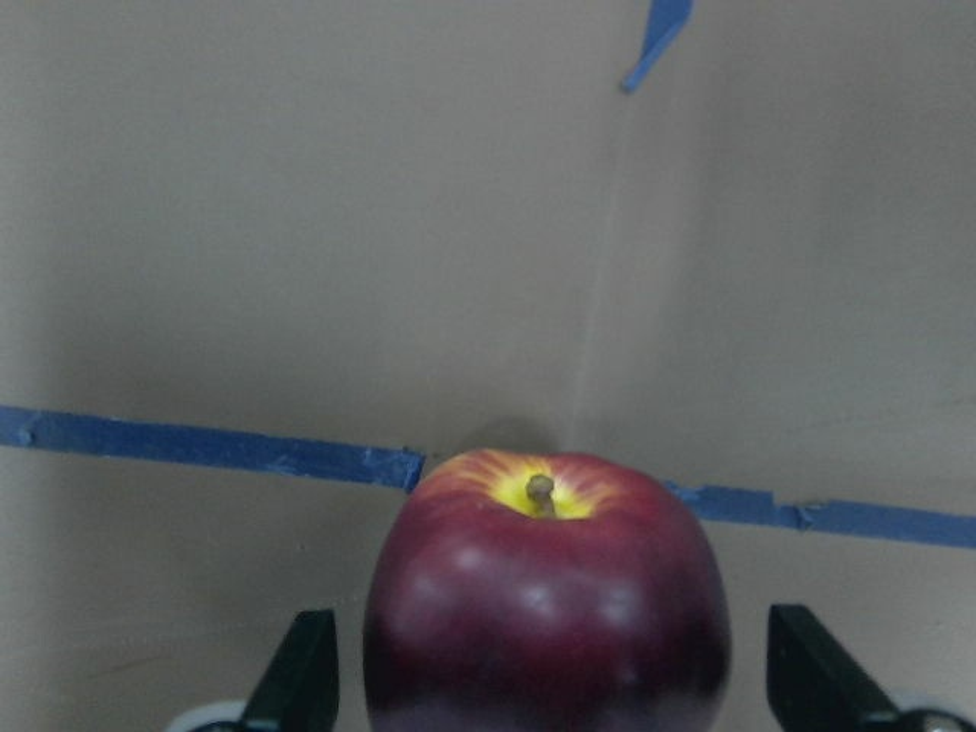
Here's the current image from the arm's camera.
By how much, and which way, is the maroon apple at (546, 593) off to the side of the gripper? No need to be exact. left 3mm
Need the vertical delta between the gripper's pointing axis and the maroon apple at (546, 593) in tool coordinates. No need to be exact. up 23mm
Depth of the maroon apple at (546, 593) from the viewer? No need to be exact. 121mm
